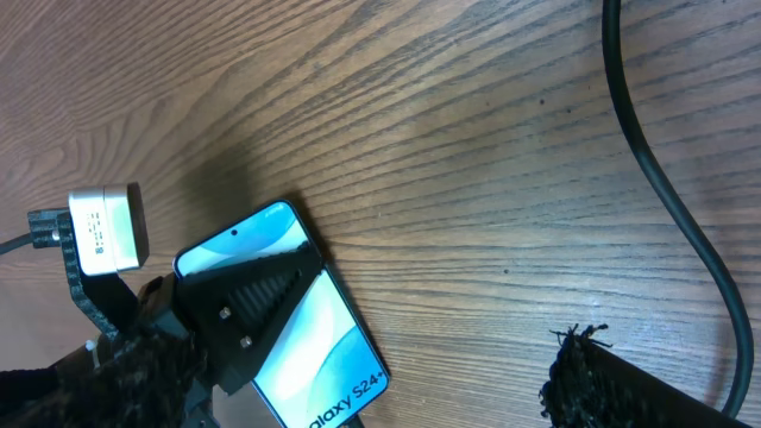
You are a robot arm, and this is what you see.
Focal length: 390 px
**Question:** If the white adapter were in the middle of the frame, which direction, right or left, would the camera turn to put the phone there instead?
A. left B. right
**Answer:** B.

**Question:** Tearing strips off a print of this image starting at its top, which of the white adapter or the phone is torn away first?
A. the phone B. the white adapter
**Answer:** B.

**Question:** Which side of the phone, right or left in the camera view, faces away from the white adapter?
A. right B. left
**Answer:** A.

